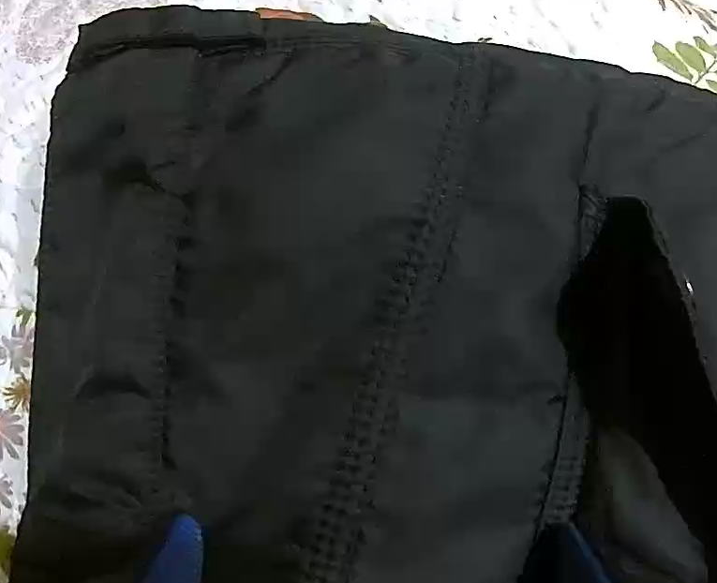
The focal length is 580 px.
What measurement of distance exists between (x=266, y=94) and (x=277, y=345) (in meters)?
0.056

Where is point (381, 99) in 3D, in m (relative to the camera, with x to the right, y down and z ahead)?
(0.005, -0.042, 0.123)

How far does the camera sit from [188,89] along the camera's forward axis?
121mm

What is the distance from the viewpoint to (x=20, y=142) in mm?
168

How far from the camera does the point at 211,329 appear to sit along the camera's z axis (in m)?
0.109

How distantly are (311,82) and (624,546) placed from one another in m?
0.118

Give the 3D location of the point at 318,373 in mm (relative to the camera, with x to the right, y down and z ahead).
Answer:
(-8, 15, 108)

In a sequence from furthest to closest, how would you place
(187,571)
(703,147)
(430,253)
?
(703,147) > (430,253) > (187,571)

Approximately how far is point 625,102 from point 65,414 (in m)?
0.151

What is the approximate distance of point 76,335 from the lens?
0.361ft

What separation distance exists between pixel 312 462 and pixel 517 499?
1.62 inches

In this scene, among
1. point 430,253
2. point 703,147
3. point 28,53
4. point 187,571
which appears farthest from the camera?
point 28,53

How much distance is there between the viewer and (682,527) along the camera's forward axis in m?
0.096

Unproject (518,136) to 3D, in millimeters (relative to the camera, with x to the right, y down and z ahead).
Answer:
(35, -36, 124)

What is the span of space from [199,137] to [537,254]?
75 millimetres

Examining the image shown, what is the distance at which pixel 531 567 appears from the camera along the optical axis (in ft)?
0.335

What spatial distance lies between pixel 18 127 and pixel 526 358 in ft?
0.583

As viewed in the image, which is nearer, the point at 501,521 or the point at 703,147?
the point at 501,521

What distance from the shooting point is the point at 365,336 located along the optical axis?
0.361 ft

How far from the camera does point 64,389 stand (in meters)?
0.107

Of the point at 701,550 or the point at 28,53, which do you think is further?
the point at 28,53

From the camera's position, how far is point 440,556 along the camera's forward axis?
0.102 m

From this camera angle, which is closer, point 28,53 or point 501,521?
point 501,521
